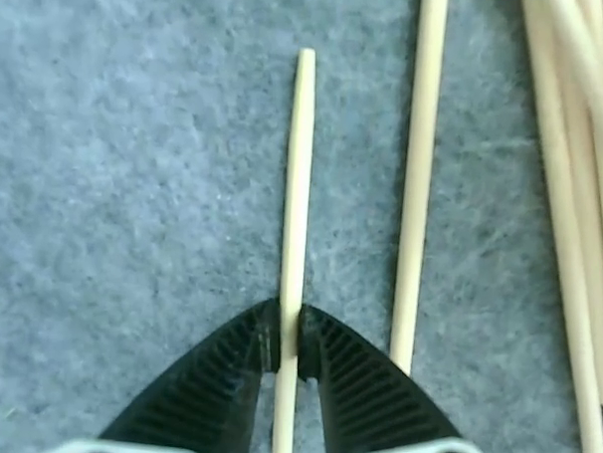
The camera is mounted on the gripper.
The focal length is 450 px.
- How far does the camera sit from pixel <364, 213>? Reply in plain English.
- It's about 112 millimeters away.
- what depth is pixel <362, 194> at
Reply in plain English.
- The camera is 111 millimeters from pixel <362, 194>.
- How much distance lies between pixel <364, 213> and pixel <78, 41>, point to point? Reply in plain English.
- 77 millimeters or so.
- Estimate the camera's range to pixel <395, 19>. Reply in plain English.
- Maybe 102 millimeters.
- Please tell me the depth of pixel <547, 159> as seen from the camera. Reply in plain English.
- Roughly 106 millimeters from the viewpoint.
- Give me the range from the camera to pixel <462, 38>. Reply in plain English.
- Looks like 103 millimeters.
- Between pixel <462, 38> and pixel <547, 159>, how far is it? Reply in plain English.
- 35 millimeters or so.
